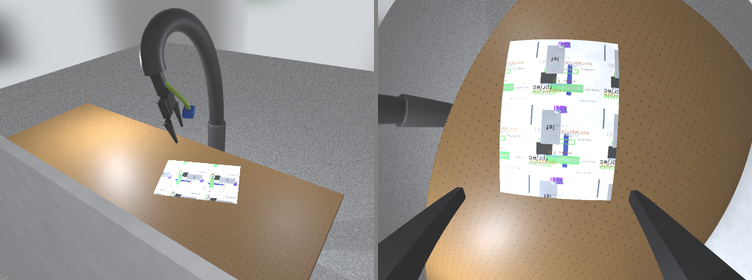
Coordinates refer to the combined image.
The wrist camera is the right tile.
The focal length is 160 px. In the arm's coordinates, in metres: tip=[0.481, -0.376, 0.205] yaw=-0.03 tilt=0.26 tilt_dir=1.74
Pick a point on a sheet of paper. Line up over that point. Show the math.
Sheet of paper: at (560, 119)
Going straight down, the gripper lands at: (561, 151)
Gap right in the image ~ -0.004 m
Gap up in the image ~ 0.054 m
Image right, in the arm's axes = (cos(yaw), sin(yaw)) = (cos(-0.03), sin(-0.03)) = (1.000, -0.030)
Image up, in the arm's axes = (-sin(yaw), cos(yaw)) = (0.030, 1.000)
Move = gap right * image right + gap up * image up = -0.004 * (1.000, -0.030) + 0.054 * (0.030, 1.000) = (-0.002, 0.054) m
Target = tip + move = (0.481, -0.376) + (-0.002, 0.054) = (0.479, -0.322) m
Distance to move = sqrt((-0.002)**2 + 0.054**2) = 0.054 m
Already lined up (within 0.02 m)? 0.054 >= 0.02, so no
